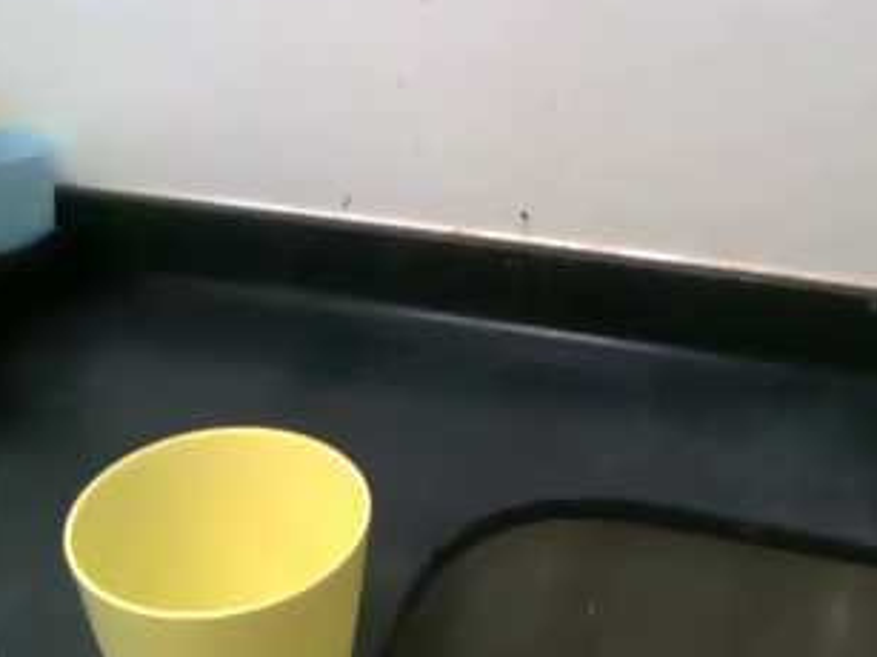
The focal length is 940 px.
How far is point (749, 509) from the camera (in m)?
0.378
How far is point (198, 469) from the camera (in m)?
0.276
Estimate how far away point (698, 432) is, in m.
0.428
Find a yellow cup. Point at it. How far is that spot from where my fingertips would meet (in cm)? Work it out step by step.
Where the fingertips would meet: pixel (441, 625), depth ≈ 9.9 cm
Yellow cup: pixel (218, 527), depth ≈ 28.4 cm
Forward = object depth - fingertip depth = 28.4 - 9.9 = 18.5 cm
Right of the fingertips ≈ -6.7 cm
Down from the fingertips ≈ 2.7 cm
Total distance = sqrt(forward^2 + right^2 + down^2) = sqrt(18.5^2 + (-6.7)^2 + 2.7^2) = 19.9 cm
